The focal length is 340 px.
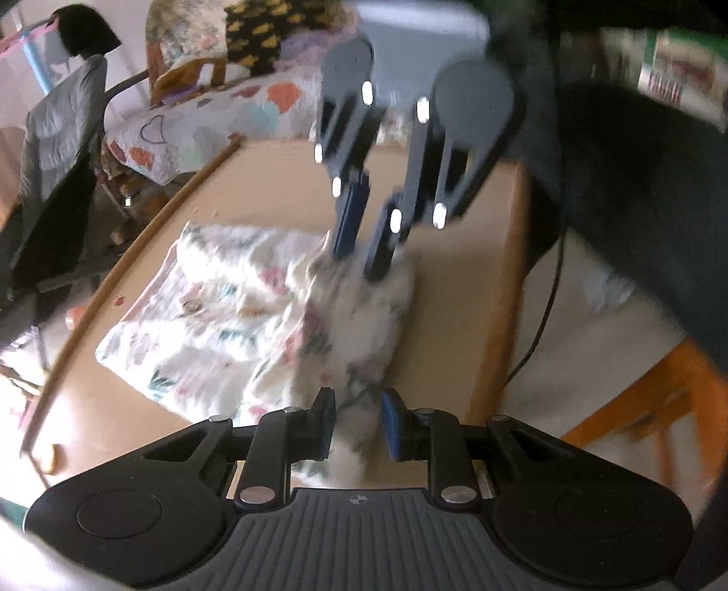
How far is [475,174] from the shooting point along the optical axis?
13.9 cm

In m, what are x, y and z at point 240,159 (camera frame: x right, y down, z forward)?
(-0.153, -0.198, 0.386)

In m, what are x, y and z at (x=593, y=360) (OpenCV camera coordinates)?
(0.544, 0.108, 0.660)

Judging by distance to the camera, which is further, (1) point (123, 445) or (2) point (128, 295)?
(2) point (128, 295)

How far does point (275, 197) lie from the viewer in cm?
32.2

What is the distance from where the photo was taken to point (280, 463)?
75mm

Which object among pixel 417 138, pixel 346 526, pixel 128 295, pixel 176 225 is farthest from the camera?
pixel 176 225

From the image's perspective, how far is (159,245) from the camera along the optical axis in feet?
1.04

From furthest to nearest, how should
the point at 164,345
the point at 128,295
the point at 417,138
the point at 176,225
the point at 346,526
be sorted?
the point at 176,225, the point at 128,295, the point at 164,345, the point at 417,138, the point at 346,526

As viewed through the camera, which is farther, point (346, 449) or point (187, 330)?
point (187, 330)

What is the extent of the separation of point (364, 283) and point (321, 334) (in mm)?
44

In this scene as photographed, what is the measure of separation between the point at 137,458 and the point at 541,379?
762mm

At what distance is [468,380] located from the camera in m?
0.19

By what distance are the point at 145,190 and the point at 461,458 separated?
1.32 meters

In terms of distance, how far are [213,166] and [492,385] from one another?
0.41 meters

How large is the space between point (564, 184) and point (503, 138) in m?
0.20

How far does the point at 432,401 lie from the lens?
0.19m

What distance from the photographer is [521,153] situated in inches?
11.20

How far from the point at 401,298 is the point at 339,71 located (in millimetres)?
147

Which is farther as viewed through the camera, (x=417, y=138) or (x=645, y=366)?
(x=645, y=366)

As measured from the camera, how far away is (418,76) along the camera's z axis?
138 millimetres

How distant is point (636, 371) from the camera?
0.61 meters

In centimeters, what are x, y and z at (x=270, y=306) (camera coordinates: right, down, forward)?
(-5.8, -0.5, 21.3)
